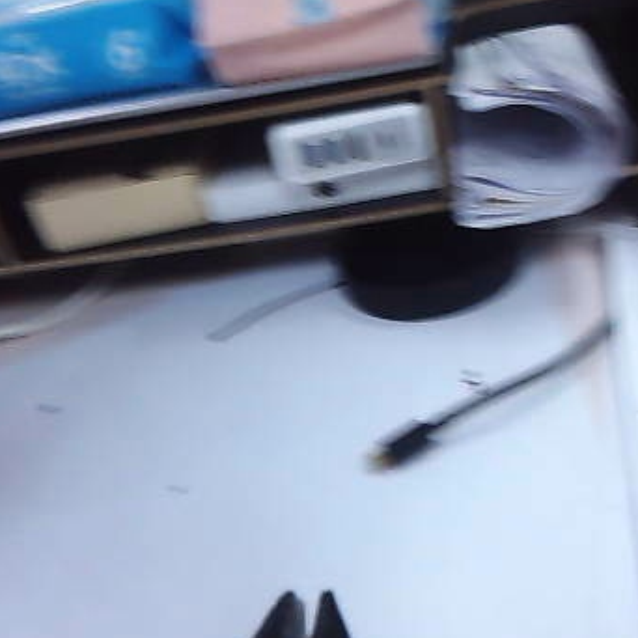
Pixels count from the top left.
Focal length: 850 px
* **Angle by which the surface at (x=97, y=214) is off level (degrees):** 89 degrees
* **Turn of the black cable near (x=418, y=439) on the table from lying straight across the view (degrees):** 28 degrees
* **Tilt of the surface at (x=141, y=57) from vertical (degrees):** 2 degrees
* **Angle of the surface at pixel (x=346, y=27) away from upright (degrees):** 13 degrees
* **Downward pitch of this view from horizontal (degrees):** 32 degrees
